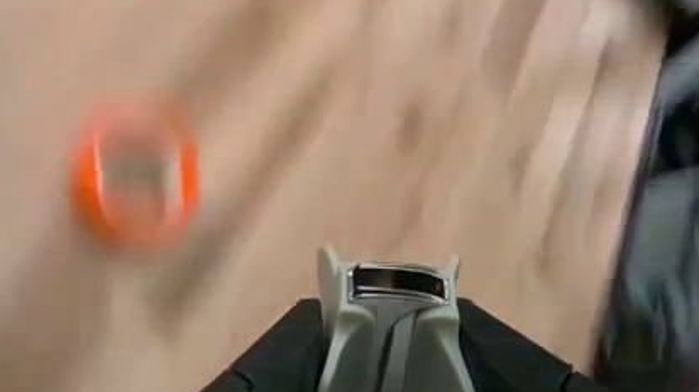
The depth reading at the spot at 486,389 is 7.5 centimetres.
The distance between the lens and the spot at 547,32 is 56.9 centimetres.
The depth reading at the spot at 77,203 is 27.2 centimetres.
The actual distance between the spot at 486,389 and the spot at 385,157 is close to 33.0 centimetres.
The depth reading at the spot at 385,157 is 40.1 centimetres.
